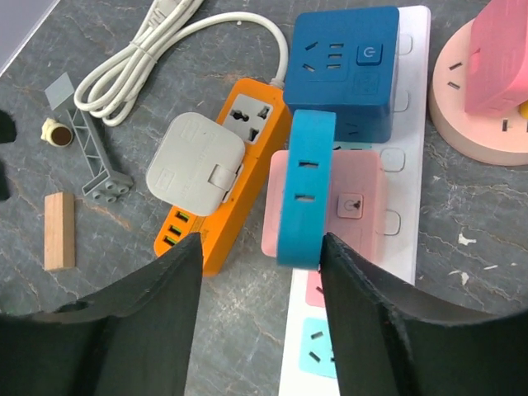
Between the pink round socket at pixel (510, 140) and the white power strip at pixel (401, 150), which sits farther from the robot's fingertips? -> pink round socket
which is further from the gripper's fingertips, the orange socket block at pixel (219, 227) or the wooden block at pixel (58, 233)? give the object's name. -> wooden block
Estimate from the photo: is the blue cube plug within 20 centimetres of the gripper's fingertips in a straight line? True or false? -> True.
